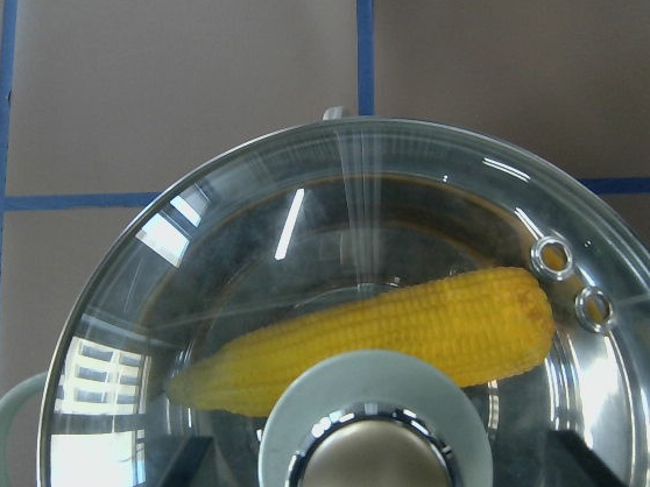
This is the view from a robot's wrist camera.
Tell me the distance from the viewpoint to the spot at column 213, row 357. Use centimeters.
25.6 cm
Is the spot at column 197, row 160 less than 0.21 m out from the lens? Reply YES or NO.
NO
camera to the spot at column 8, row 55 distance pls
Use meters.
0.371 m
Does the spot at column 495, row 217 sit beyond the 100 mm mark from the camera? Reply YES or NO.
YES
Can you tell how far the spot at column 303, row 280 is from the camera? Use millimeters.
276 mm
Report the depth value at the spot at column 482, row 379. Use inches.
9.3 in
